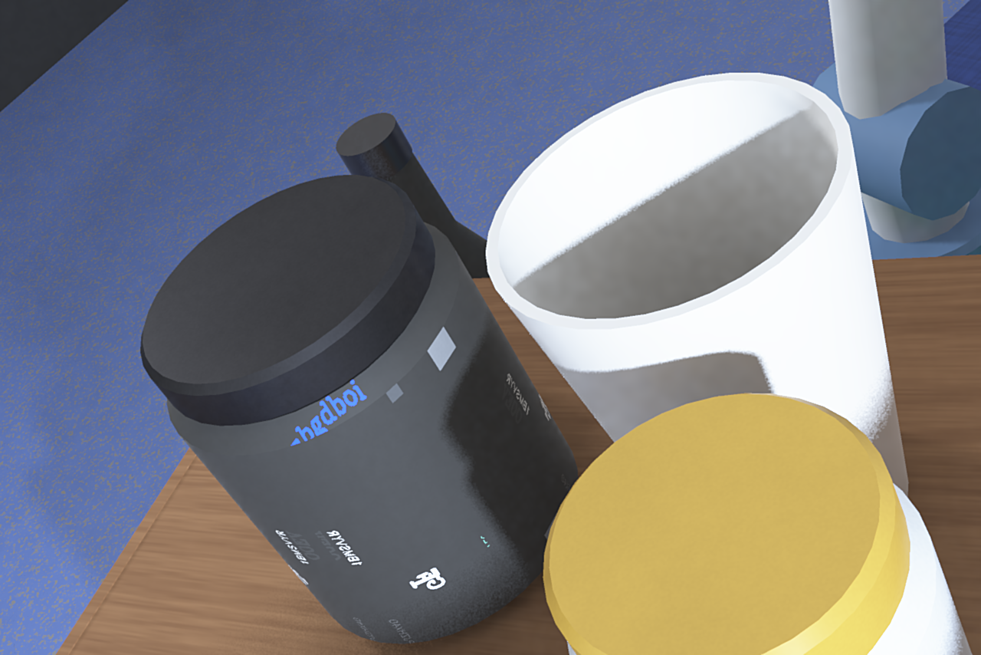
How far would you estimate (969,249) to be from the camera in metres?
0.787

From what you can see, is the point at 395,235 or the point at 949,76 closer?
the point at 395,235

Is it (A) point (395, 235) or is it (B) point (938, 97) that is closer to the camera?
(A) point (395, 235)

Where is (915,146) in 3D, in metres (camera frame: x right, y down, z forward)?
(0.231, -0.098, 0.740)

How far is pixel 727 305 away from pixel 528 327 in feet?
0.159

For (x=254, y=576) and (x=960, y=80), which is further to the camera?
(x=960, y=80)

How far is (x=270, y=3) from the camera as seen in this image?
3708 mm

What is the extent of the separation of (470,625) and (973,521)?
13.4cm

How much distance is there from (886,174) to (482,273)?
0.836 feet

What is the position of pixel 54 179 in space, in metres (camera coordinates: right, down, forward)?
(-1.112, -0.378, 3.474)

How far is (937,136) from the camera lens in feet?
2.448

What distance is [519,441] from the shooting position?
36.2 centimetres

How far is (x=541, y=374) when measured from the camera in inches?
17.53

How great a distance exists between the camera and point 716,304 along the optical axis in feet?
0.878

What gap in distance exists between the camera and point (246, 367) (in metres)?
0.321

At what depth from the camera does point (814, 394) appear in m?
0.295

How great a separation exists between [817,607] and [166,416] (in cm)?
236.7
